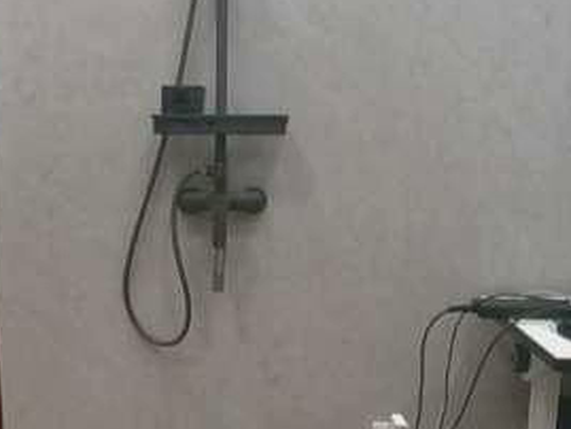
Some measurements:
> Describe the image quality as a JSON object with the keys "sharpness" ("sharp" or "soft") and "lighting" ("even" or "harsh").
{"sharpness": "soft", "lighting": "even"}
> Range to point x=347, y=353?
about 1.91 metres
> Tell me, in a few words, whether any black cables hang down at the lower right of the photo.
Yes, black cables hang there.
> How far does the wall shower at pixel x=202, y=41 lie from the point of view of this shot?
about 1.83 metres
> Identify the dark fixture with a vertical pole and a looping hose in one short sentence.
It is a wall-mounted shower fixture.
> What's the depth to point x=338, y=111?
about 1.85 metres
